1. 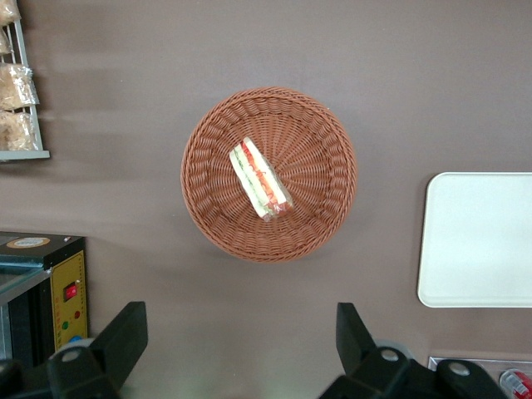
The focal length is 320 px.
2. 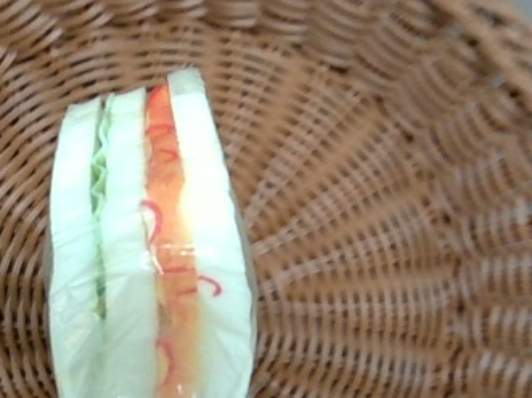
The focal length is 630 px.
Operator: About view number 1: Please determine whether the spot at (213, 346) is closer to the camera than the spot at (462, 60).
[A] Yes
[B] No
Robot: [B]
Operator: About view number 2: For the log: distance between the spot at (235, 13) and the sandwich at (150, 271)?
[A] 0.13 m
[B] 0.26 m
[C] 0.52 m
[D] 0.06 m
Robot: [A]
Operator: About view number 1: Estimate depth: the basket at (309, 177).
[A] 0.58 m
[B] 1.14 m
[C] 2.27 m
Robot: [A]
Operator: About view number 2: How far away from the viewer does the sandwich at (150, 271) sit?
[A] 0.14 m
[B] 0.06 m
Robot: [A]
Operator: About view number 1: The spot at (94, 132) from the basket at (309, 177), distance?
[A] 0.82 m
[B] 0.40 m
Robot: [B]
